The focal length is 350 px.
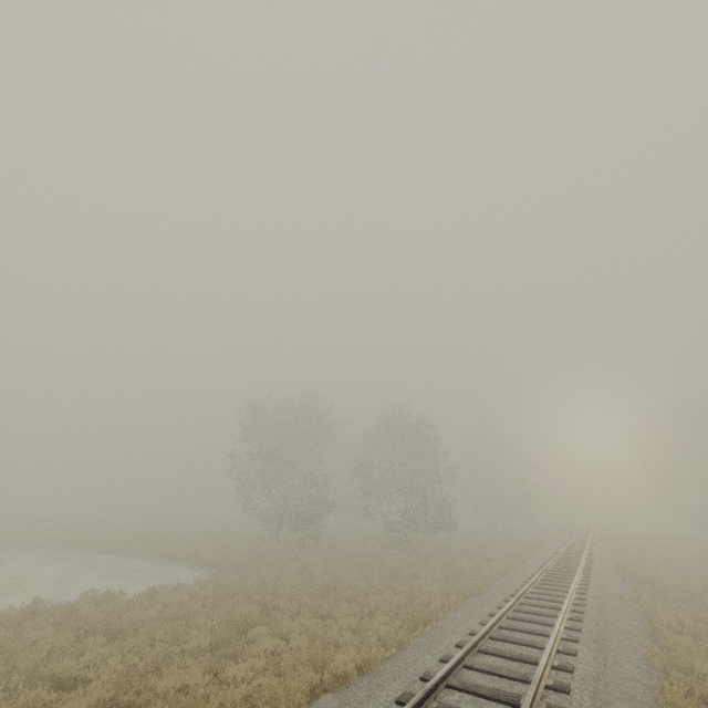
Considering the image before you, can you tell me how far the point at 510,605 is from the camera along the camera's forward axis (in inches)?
455

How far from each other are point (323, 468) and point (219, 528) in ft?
51.1

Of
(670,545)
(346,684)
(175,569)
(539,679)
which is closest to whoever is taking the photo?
(539,679)

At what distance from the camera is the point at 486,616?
36.4 ft

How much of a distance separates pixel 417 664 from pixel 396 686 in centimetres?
136

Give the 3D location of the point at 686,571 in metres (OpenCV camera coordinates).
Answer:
(20.29, 13.27, 21.61)

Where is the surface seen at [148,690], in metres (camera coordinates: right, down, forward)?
(-4.04, 6.63, 6.97)

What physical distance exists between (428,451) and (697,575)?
18.7 metres

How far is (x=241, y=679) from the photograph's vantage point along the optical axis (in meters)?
7.51

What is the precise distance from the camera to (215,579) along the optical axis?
56.2 ft

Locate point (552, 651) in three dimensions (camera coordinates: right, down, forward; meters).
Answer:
(4.66, 6.97, 8.31)

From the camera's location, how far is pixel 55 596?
15.7 meters

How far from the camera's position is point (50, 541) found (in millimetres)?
31391

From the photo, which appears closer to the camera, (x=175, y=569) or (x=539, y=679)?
(x=539, y=679)

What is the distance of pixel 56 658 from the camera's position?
7797 millimetres

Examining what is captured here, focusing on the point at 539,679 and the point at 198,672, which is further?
the point at 198,672

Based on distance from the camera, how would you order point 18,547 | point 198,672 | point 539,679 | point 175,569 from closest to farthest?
1. point 539,679
2. point 198,672
3. point 175,569
4. point 18,547

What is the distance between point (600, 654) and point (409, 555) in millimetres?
16380

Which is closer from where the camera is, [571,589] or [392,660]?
[392,660]

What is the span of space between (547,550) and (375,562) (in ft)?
56.3

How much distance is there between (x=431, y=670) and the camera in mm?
7266

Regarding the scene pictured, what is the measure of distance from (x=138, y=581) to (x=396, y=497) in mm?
19157

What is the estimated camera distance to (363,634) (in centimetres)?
1043
